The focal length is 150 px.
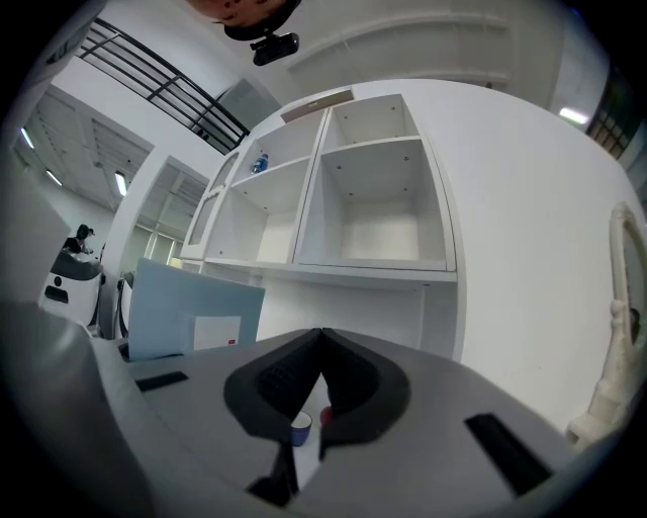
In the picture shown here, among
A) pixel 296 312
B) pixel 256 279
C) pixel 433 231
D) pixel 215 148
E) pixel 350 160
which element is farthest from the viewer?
pixel 215 148

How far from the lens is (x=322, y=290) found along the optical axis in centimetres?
52.9

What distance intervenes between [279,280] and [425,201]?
581 mm

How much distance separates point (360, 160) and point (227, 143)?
9.164 ft

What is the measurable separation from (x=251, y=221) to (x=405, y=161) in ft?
2.08

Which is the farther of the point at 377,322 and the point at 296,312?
the point at 296,312

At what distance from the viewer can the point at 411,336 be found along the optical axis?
0.37 m

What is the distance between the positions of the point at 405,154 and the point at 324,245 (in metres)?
0.31

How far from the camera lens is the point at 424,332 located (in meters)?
0.34

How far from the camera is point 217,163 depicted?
167.0cm

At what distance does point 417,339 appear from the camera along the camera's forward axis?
361 mm

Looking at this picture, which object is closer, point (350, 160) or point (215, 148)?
point (350, 160)

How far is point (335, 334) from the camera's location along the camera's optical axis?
99 millimetres

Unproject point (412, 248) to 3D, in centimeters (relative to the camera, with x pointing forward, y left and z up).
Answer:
(42.9, -27.2, 2.5)

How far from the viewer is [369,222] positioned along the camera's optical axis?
51.3cm

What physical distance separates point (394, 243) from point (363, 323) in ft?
0.88

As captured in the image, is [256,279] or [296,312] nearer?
[296,312]

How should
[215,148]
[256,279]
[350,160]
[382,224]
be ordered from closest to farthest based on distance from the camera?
[350,160], [382,224], [256,279], [215,148]

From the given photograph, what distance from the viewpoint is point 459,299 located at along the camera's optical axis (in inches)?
6.69

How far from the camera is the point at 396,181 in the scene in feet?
1.33

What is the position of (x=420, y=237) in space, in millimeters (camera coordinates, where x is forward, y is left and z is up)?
(399, -278, 56)

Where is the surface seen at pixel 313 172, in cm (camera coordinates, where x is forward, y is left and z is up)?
(35.2, 2.6, 21.0)

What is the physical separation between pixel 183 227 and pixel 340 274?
4540 millimetres
